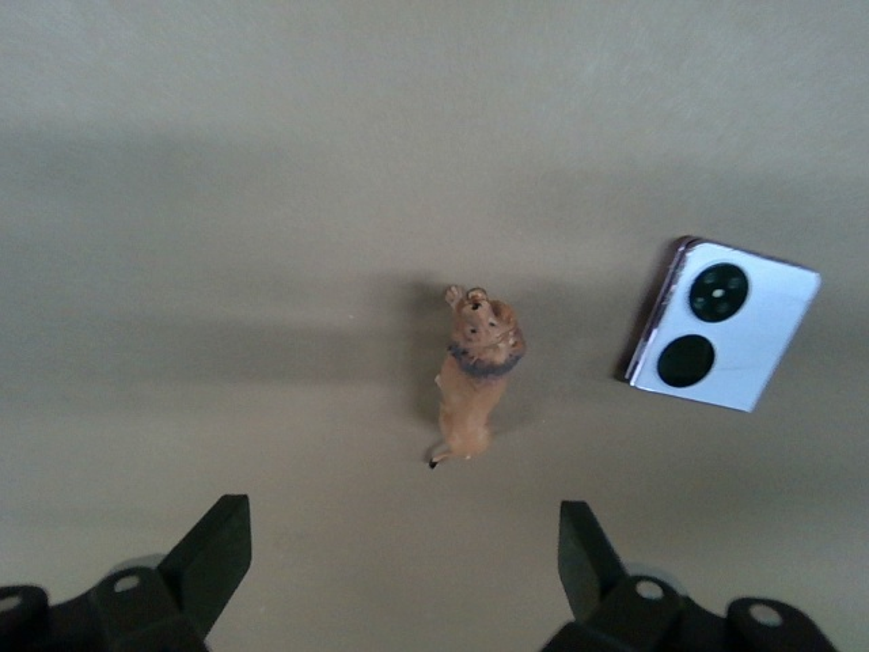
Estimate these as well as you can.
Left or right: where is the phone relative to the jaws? right
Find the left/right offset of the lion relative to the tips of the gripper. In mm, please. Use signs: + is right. +30
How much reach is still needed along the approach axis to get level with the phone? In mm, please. 113
